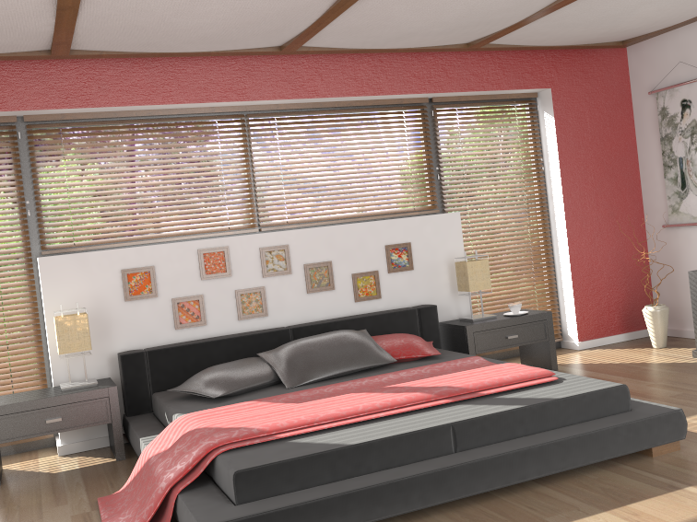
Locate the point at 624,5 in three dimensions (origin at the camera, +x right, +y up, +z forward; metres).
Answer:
(1.71, 1.59, 5.00)

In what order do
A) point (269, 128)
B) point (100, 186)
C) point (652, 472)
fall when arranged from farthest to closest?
point (269, 128) > point (100, 186) > point (652, 472)

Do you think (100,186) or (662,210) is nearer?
(100,186)

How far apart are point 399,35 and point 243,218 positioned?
1.65 metres

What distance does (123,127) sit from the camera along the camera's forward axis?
5.40 meters

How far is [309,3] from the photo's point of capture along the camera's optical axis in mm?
4285

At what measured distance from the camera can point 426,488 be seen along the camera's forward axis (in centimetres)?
315

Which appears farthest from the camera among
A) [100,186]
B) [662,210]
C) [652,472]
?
[662,210]

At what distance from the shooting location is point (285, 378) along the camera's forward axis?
466 cm

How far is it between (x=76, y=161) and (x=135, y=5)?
163cm

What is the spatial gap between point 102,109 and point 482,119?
2910 mm

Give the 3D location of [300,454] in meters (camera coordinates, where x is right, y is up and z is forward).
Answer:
(-0.19, -0.75, 3.17)

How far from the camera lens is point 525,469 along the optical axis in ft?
10.9

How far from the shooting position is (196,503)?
10.2ft

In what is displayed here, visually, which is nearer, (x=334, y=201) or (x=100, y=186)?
(x=100, y=186)

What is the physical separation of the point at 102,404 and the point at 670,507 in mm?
3064

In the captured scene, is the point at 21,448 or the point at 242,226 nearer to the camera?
the point at 21,448

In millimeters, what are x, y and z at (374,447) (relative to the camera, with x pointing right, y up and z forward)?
(105, -739, 3243)

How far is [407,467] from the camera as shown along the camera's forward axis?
325 cm

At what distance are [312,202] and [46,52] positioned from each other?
204cm

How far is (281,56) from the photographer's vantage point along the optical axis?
18.4ft

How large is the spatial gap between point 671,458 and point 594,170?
3469 millimetres

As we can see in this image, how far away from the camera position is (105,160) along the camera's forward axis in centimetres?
536
